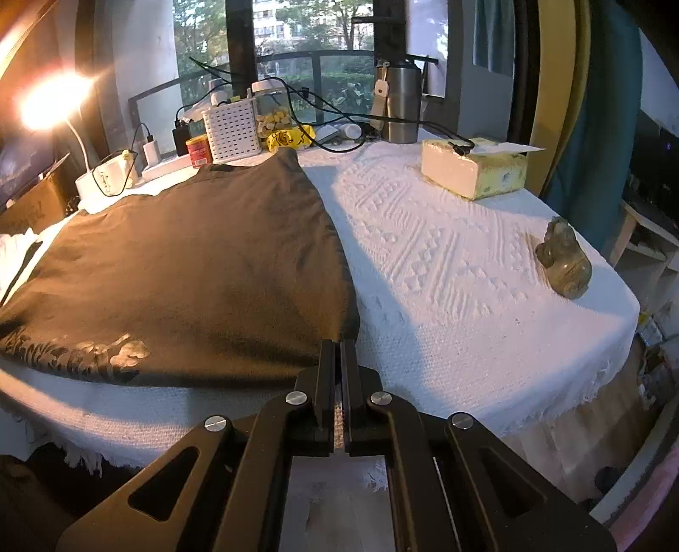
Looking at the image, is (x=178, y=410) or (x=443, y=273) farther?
(x=443, y=273)

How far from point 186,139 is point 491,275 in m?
0.591

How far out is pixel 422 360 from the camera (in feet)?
0.412

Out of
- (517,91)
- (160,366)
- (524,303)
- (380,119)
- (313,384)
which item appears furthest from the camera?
(517,91)

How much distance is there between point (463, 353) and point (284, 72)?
205.2 cm

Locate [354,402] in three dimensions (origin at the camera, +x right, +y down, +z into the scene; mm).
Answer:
(6, 39, 76)

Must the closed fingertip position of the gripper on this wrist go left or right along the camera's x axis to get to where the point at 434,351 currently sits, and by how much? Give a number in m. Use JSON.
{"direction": "right", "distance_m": 0.051}

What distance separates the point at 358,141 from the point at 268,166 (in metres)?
0.215

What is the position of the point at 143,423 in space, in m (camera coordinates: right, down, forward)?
(-0.108, 0.081, 0.099)

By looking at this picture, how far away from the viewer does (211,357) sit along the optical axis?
12.5cm

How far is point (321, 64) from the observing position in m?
1.445

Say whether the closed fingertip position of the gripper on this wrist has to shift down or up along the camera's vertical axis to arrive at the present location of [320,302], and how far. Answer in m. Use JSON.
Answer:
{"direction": "up", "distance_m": 0.022}

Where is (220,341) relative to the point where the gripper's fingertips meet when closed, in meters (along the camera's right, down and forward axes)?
(-0.065, -0.002, 0.002)

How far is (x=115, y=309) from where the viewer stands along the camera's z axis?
15.0 cm

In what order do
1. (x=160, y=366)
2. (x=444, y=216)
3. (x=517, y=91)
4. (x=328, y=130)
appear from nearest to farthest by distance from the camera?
(x=160, y=366) → (x=444, y=216) → (x=328, y=130) → (x=517, y=91)

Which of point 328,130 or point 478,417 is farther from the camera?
point 328,130

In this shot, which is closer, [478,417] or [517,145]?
[478,417]

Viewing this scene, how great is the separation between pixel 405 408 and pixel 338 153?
15.06 inches

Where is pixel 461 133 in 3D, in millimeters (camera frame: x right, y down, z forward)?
(1046, -1208, 1773)

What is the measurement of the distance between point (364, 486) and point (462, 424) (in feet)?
0.177

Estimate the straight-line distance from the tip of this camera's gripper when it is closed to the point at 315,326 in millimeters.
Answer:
18

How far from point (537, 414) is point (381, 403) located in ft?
0.313

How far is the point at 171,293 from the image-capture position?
0.525 ft

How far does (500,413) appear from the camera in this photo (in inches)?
3.80

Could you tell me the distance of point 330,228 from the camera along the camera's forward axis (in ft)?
0.670

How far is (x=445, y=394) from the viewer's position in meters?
0.110

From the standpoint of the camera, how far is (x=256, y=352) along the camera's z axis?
0.416 ft
